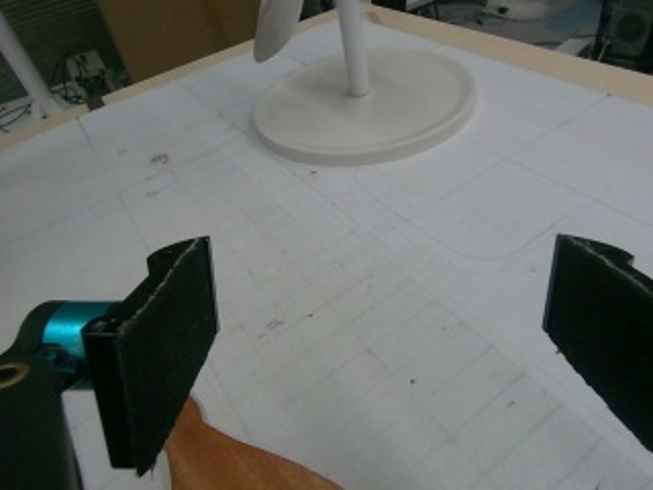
Depth comparison of the spot at pixel [272, 417] and the spot at pixel [274, 276]: the farther is the spot at pixel [274, 276].
The depth at the spot at pixel [427, 50] is 49cm.
Along the camera's viewing axis, the spot at pixel [558, 413] is 19cm out.
Between the spot at pixel [427, 50] and the spot at pixel [335, 58], the distance is 10cm.
The depth at the spot at pixel [558, 337] is 10cm.
The depth at the spot at pixel [619, 168] is 30cm.
Relative to the camera, the spot at pixel [335, 58] sits at a depth of 49cm.
